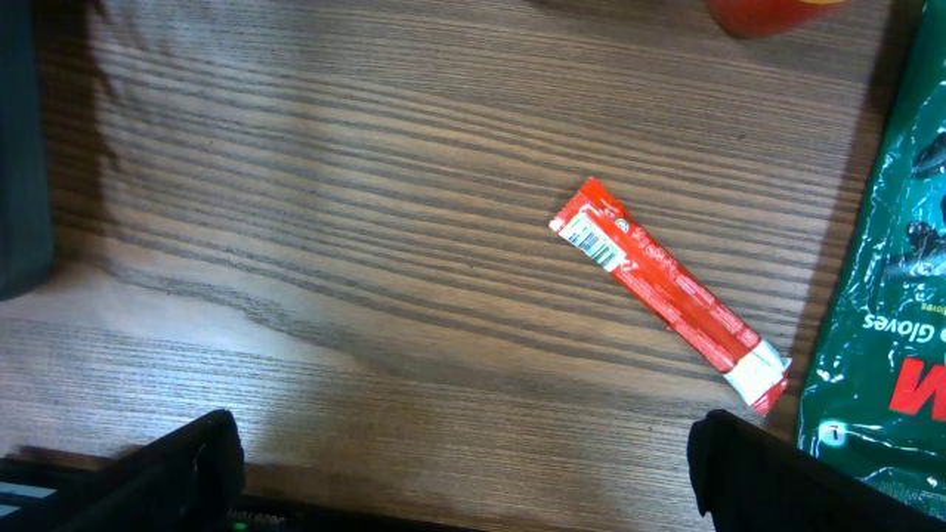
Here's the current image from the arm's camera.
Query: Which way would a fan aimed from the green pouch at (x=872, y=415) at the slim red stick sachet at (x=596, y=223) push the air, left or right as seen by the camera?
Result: left
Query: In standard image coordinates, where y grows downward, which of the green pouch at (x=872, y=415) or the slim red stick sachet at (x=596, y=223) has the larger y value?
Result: the green pouch
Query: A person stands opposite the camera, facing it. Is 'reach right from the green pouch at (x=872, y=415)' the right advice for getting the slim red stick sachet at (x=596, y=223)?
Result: yes
